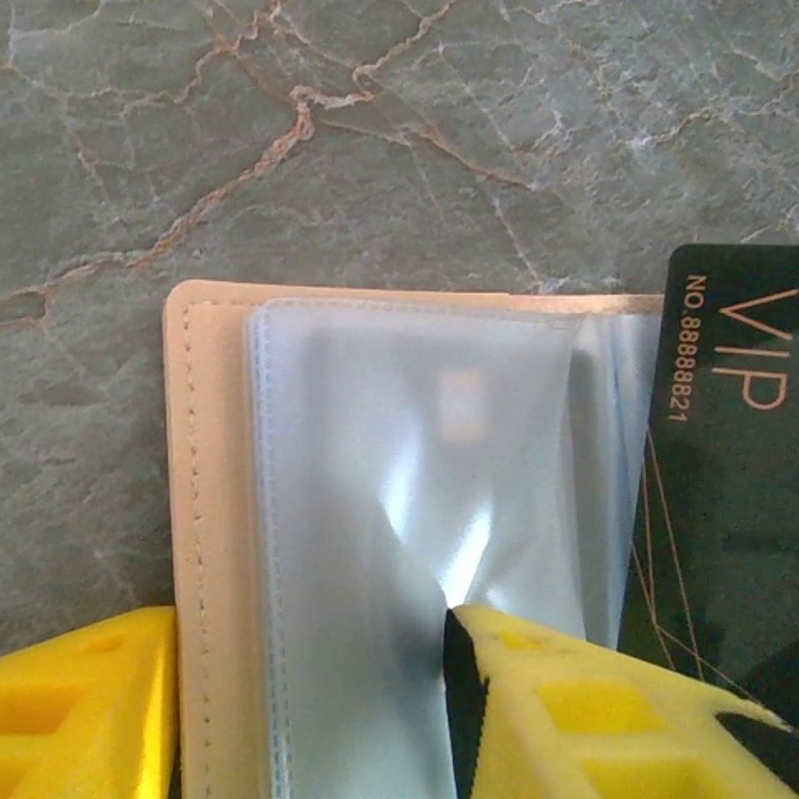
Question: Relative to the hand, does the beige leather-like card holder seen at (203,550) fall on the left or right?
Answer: Left.

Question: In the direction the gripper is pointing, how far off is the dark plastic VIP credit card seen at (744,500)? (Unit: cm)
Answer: 1.5 cm.

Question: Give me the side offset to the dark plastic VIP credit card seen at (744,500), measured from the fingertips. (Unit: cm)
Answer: 6.5 cm right.

